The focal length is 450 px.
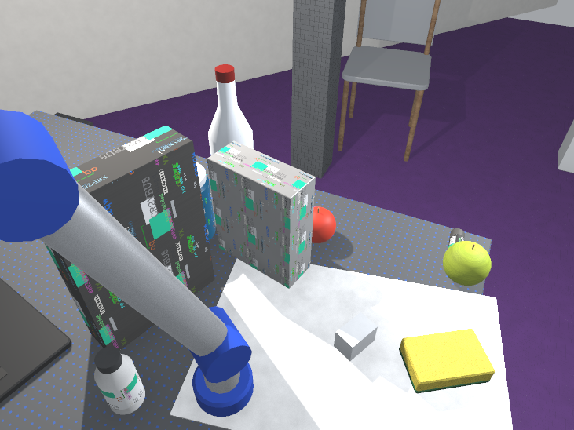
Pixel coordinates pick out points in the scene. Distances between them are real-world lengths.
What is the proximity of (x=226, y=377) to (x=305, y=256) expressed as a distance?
271mm

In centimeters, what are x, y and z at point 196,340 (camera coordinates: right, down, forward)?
(-9.7, 13.5, 48.8)

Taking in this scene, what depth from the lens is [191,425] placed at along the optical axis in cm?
59.8

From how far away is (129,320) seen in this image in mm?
663

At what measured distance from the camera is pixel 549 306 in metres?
1.824

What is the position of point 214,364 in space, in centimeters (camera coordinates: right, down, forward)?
(-8.2, 17.0, 51.5)

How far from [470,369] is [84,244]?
532 mm

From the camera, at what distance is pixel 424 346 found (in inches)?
25.60

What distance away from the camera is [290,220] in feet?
2.156

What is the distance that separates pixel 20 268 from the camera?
0.797 meters

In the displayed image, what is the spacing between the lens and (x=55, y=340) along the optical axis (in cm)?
67.8

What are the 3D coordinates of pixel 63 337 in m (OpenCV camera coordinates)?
(-0.333, 0.184, 0.682)

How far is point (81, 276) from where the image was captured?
1.831ft

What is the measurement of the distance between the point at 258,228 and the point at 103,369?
29.5cm

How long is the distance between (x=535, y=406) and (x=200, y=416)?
54.07 inches

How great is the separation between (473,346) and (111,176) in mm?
543

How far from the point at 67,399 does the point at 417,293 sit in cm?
55.0

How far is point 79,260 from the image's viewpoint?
0.345 m
